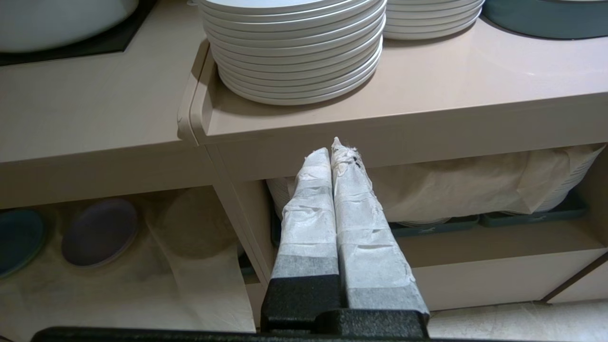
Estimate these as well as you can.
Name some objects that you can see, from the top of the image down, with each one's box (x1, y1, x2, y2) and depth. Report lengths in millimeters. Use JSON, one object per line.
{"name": "white plate", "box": [206, 0, 386, 48], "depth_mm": 333}
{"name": "white plate", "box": [200, 0, 381, 32], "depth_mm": 315}
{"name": "white plate", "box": [203, 1, 382, 40], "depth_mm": 312}
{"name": "white plate", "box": [386, 3, 483, 26], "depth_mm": 445}
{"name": "white plate", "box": [207, 16, 385, 57], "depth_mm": 362}
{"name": "white plate", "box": [383, 18, 476, 40], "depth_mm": 469}
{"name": "white plate", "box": [211, 22, 384, 65], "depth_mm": 332}
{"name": "white plate", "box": [224, 37, 382, 87], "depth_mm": 370}
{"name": "white plate", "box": [212, 41, 376, 73], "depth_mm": 355}
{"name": "white plate", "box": [218, 45, 382, 98], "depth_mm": 366}
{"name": "dark green tray", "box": [480, 191, 588, 227], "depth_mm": 762}
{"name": "purple plate", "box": [61, 199, 138, 267], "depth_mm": 777}
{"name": "teal plate", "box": [0, 209, 46, 278], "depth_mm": 792}
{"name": "dark green tray", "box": [389, 215, 479, 238], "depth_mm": 749}

